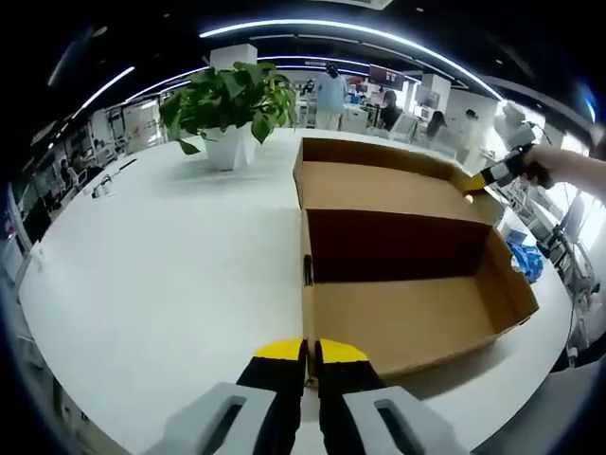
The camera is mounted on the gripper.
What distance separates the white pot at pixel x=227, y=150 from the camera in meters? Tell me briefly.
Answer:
Looks like 0.43 m.
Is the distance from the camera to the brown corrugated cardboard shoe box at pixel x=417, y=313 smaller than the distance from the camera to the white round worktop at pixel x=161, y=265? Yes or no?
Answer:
Yes.
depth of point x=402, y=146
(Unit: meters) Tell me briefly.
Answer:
Approximately 0.86 m.
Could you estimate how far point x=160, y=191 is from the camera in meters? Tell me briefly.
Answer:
0.39 m from the camera.
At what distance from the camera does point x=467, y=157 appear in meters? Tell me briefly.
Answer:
2.38 m, roughly.
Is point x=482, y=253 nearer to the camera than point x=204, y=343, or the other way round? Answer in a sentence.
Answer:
That would be point x=204, y=343.
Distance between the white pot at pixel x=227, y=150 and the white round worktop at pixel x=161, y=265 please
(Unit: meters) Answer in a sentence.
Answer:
It comes to 0.33 m.
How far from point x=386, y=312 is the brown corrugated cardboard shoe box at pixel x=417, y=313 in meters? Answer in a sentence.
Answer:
They're about 0.04 m apart.
